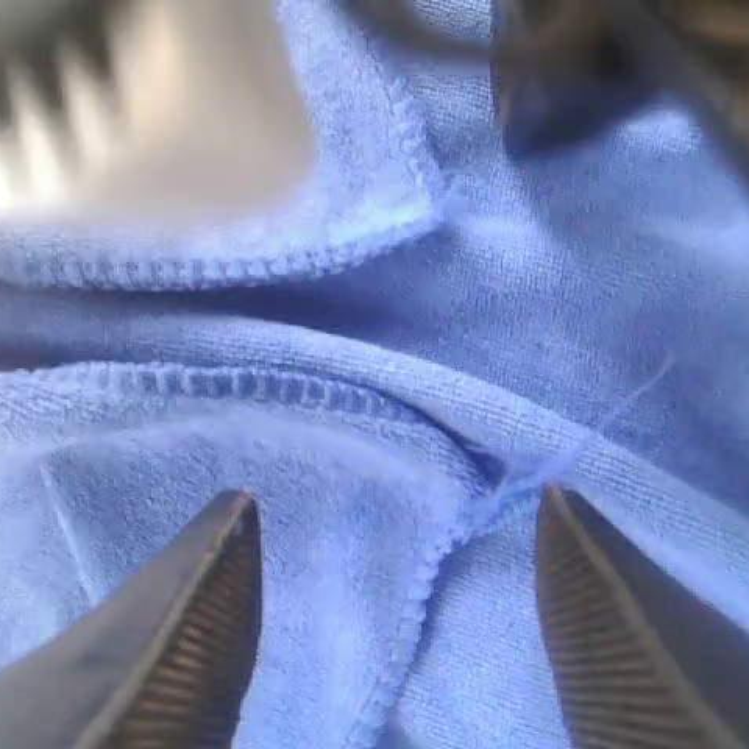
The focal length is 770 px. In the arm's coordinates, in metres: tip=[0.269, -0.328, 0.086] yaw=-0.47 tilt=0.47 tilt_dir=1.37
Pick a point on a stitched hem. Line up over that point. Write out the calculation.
Stitched hem: pixel (426, 578)
Spot straight below the gripper: (424, 504)
Error right in the picture ≈ 0.000 m
Error up in the picture ≈ -0.016 m
Picture right, in the arm's axes = (cos(yaw), sin(yaw)) = (cos(-0.47), sin(-0.47)) = (0.892, -0.453)
Picture up, in the arm's axes = (-sin(yaw), cos(yaw)) = (0.453, 0.892)
Move = error right × picture right + error up × picture up = 0.000 × (0.892, -0.453) + (-0.016) × (0.453, 0.892) = (-0.007, -0.014) m
Target = tip + move = (0.269, -0.328) + (-0.007, -0.014) = (0.262, -0.342) m
Length of the move = √((-0.007)² + (-0.014)²) = 0.016 m
Already lined up (within 0.02 m)? 0.016 < 0.02, so yes
